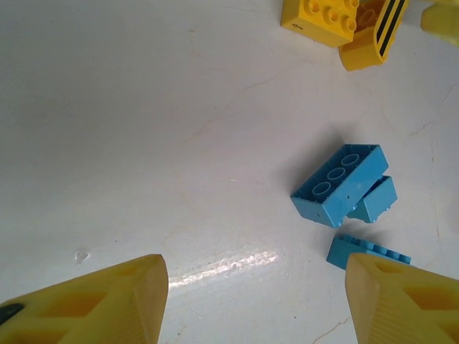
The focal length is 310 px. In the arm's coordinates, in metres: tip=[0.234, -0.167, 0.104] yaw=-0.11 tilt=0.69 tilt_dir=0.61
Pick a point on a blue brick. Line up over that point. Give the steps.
Blue brick: at (380, 198)
Where the gripper would land: (171, 217)
Error right in the image ≈ 0.135 m
Error up in the image ≈ 0.002 m
Image right, in the arm's axes = (cos(yaw), sin(yaw)) = (cos(-0.11), sin(-0.11)) = (0.994, -0.110)
Image up, in the arm's axes = (-sin(yaw), cos(yaw)) = (0.110, 0.994)
Move = error right · image right + error up · image up = 0.135 · (0.994, -0.110) + 0.002 · (0.110, 0.994) = (0.134, -0.013) m
Target = tip + move = (0.234, -0.167) + (0.134, -0.013) = (0.368, -0.180) m
Distance to move = √(0.134² + (-0.013)²) = 0.135 m
Lined up to begin with (within 0.02 m)? 0.135 ≥ 0.02, so no
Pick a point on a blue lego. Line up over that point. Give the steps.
Blue lego: at (331, 193)
Where the gripper would land: (171, 217)
Error right in the image ≈ 0.091 m
Error up in the image ≈ 0.009 m
Image right, in the arm's axes = (cos(yaw), sin(yaw)) = (cos(-0.11), sin(-0.11)) = (0.994, -0.110)
Image up, in the arm's axes = (-sin(yaw), cos(yaw)) = (0.110, 0.994)
Move = error right · image right + error up · image up = 0.091 · (0.994, -0.110) + 0.009 · (0.110, 0.994) = (0.091, -0.001) m
Target = tip + move = (0.234, -0.167) + (0.091, -0.001) = (0.325, -0.168) m
Distance to move = √(0.091² + (-0.001)²) = 0.091 m
Lined up to begin with (within 0.02 m)? 0.091 ≥ 0.02, so no
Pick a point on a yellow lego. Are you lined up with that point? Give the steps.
Yellow lego: at (319, 10)
Where the gripper would land: (171, 217)
Error right in the image ≈ 0.085 m
Error up in the image ≈ 0.121 m
Image right, in the arm's axes = (cos(yaw), sin(yaw)) = (cos(-0.11), sin(-0.11)) = (0.994, -0.110)
Image up, in the arm's axes = (-sin(yaw), cos(yaw)) = (0.110, 0.994)
Move = error right · image right + error up · image up = 0.085 · (0.994, -0.110) + 0.121 · (0.110, 0.994) = (0.098, 0.111) m
Target = tip + move = (0.234, -0.167) + (0.098, 0.111) = (0.332, -0.056) m
Distance to move = √(0.098² + 0.111²) = 0.148 m
Lined up (within 0.02 m)? 0.148 ≥ 0.02, so no
